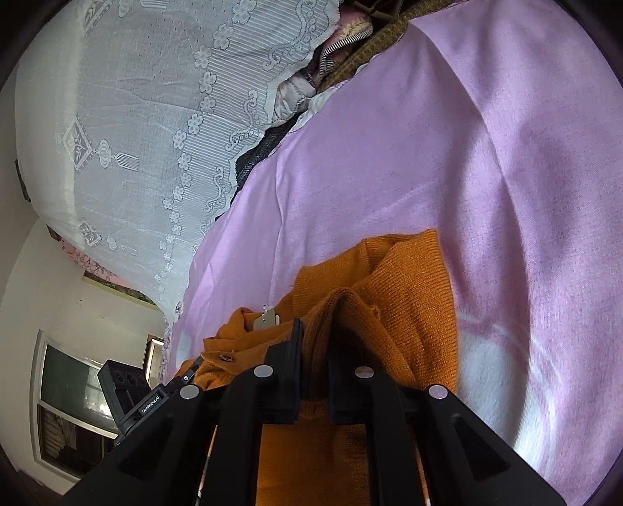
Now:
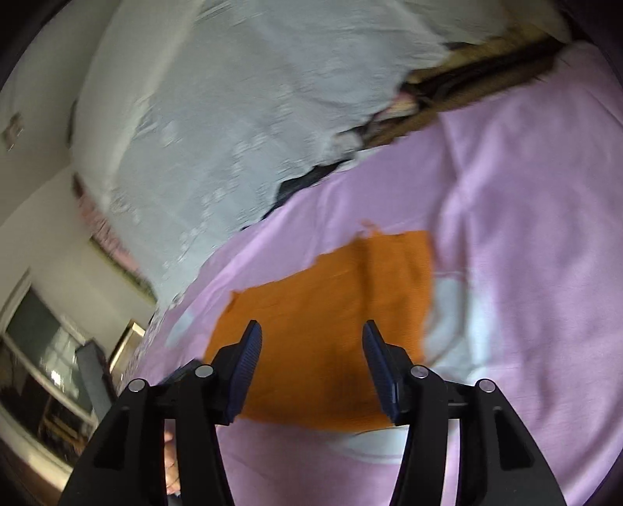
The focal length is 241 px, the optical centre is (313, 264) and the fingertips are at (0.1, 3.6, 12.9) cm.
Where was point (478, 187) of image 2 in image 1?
[514, 130]
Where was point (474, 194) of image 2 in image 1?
[510, 144]
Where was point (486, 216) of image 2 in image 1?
[545, 197]
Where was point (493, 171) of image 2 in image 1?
[530, 99]
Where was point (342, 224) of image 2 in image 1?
[306, 211]
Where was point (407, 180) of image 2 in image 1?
[387, 127]
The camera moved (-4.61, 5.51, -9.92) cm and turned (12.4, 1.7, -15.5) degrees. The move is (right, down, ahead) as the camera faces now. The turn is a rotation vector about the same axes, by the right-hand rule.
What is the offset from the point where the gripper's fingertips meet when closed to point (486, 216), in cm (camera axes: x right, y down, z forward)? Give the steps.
In image 1: (545, 197)
Lens distortion: too large to triangulate
Depth by eye ≈ 16.6 cm
Right of the camera ≈ 15.1 cm
Down from the camera ≈ -4.2 cm
From the fingertips = (right, down, depth) − fingertips = (15.1, -4.2, 16.6) − (0.1, 3.6, 12.9) = (15.0, -7.8, 3.7) cm
Between the fingers? no
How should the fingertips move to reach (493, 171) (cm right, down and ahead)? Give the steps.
In image 1: (530, 99)
Lens distortion: large, but it mostly cancels out here
Without the rotation = (530, 99) rotated by (-12.4, -1.7, 15.5) degrees = (525, 222)
Shift in y = 222 − 171 = 51 px
Pixels from centre = 222 − 264 = -42 px
Depth = (focal length × move down − pixels from centre × move ahead) / shift = (241 × 5.51 − (-42) × (-9.92)) / 51 = (1327.91 − 416.64) / 51 = 911.27 / 51 = 17.9 cm
Right of the camera ≈ 18.2 cm
Down from the camera ≈ -9.4 cm
From the fingertips = (right, down, depth) − fingertips = (18.2, -9.4, 17.9) − (0.1, 3.6, 12.9) = (18.1, -13.0, 5.0) cm
Between the fingers? no
